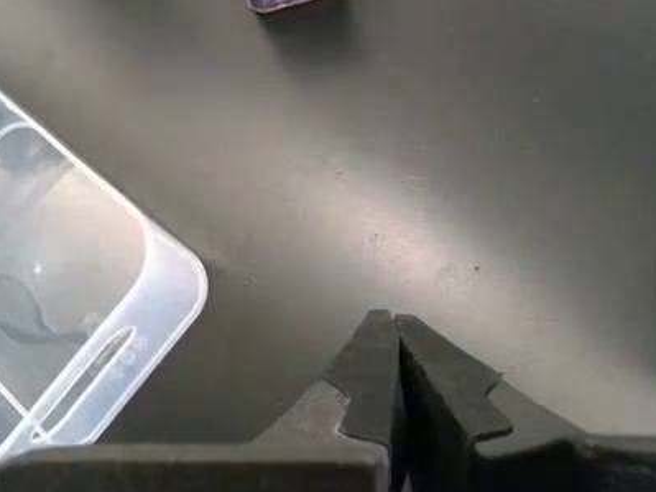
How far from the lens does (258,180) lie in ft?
0.987

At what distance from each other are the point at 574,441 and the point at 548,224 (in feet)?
0.817

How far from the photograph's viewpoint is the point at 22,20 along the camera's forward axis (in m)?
0.358

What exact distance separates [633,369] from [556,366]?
3.5cm

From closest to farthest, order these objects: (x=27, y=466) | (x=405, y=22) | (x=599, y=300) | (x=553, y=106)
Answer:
1. (x=27, y=466)
2. (x=599, y=300)
3. (x=553, y=106)
4. (x=405, y=22)

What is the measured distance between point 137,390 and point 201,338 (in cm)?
4.3

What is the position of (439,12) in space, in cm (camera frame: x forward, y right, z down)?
(30.8, 6.5, -13.6)

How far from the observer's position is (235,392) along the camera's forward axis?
0.275m

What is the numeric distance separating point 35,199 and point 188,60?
0.123 meters

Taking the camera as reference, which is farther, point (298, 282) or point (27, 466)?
point (298, 282)

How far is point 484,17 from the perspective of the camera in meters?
0.302

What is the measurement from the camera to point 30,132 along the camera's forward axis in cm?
33.1

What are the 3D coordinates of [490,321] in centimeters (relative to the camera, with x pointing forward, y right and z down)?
(26.2, 8.0, 3.7)

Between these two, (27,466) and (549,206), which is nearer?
(27,466)

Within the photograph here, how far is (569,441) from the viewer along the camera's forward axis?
3.9cm

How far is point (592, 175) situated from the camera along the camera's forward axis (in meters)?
0.270

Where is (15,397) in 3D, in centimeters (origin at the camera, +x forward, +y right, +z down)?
(29.2, -16.9, 8.2)

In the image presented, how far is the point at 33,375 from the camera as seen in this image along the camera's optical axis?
293 millimetres

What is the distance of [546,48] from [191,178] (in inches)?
8.33

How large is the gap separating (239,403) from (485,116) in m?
0.200

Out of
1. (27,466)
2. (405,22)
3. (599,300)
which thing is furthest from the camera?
(405,22)

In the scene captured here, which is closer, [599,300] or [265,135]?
[599,300]

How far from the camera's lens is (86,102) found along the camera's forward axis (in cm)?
33.3
